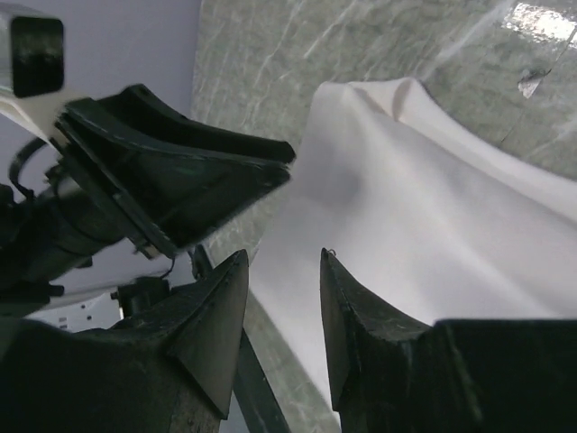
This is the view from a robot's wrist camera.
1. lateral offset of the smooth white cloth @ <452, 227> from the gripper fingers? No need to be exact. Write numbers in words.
right by nine centimetres
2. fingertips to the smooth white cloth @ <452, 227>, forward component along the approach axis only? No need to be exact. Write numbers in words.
four centimetres
